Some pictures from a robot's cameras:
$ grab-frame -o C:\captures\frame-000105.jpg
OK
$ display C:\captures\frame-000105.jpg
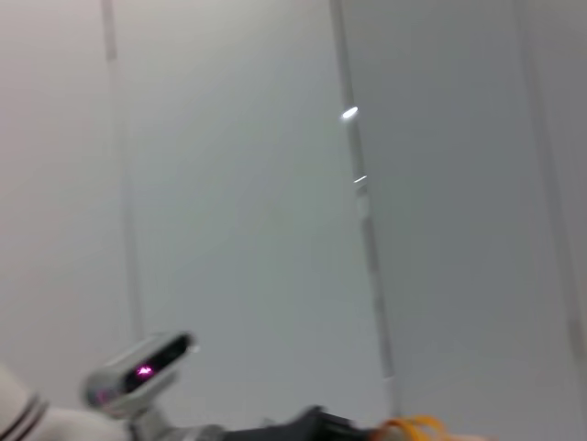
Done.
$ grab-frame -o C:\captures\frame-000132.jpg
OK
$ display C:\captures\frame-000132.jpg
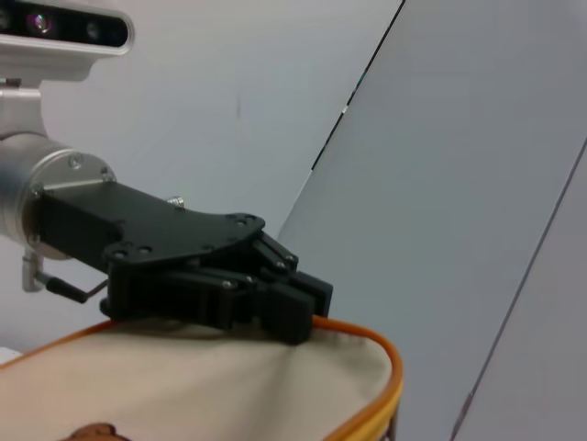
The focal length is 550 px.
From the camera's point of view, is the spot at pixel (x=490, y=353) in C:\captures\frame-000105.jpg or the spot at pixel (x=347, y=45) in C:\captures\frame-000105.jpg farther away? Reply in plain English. It's the spot at pixel (x=347, y=45) in C:\captures\frame-000105.jpg.
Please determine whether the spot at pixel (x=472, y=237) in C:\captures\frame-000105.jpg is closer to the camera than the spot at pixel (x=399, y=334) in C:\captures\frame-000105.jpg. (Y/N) Y
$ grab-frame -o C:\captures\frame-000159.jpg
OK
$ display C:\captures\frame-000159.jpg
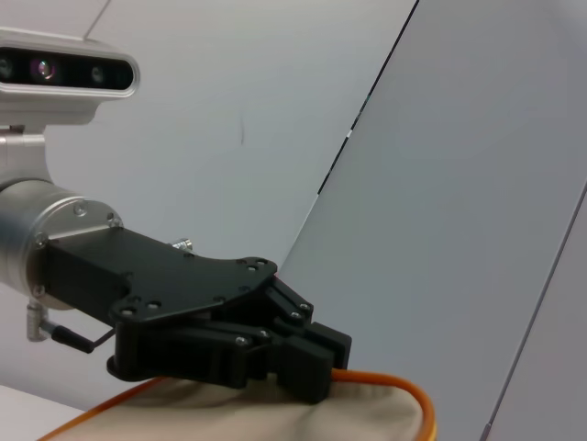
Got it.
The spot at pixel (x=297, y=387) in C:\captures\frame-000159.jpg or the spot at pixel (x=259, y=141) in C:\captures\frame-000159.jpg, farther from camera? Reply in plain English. The spot at pixel (x=259, y=141) in C:\captures\frame-000159.jpg is the more distant one.
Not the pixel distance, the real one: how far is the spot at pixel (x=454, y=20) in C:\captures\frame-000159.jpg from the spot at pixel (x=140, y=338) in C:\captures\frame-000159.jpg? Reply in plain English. They're about 79.7 cm apart.
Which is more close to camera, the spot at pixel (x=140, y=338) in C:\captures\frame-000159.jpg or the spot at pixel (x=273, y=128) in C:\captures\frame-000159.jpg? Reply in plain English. the spot at pixel (x=140, y=338) in C:\captures\frame-000159.jpg
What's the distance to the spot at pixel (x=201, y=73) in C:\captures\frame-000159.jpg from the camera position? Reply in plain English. 77.4 cm.
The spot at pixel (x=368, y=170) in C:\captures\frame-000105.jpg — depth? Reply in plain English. About 98.8 cm.
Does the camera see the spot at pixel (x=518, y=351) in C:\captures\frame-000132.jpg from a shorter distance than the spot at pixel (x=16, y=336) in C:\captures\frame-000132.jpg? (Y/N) Y
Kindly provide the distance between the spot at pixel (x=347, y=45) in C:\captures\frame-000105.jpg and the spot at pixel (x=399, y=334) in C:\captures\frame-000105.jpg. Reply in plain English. That's roughly 52.0 cm.
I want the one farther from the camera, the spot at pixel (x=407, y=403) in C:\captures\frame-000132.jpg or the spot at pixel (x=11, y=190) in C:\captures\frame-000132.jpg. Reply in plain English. The spot at pixel (x=407, y=403) in C:\captures\frame-000132.jpg, I'd say.
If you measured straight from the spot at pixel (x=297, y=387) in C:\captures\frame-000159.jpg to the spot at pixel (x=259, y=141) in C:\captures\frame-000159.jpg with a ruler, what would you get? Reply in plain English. Close to 67.3 cm.
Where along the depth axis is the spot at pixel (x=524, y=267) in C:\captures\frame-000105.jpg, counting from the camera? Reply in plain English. That's 67.8 cm.
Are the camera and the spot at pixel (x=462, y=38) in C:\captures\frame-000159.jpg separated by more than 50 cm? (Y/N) Y
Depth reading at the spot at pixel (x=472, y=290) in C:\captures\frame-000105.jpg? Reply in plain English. 77.2 cm from the camera.
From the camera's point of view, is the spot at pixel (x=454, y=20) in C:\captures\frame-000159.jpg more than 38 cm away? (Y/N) Y
